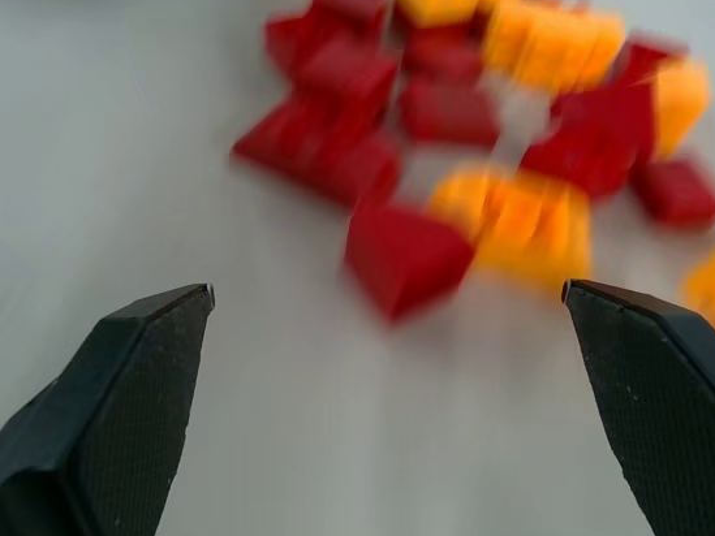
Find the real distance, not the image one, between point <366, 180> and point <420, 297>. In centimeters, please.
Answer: The distance is about 5.1 cm.
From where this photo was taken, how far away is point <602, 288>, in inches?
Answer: It's 3.7 in away.
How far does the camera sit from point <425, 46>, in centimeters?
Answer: Somewhere near 24.9 cm.
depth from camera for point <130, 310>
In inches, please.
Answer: It's about 3.3 in away.
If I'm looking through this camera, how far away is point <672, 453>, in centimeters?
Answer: 6.9 cm, roughly.
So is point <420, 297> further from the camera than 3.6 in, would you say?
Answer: yes
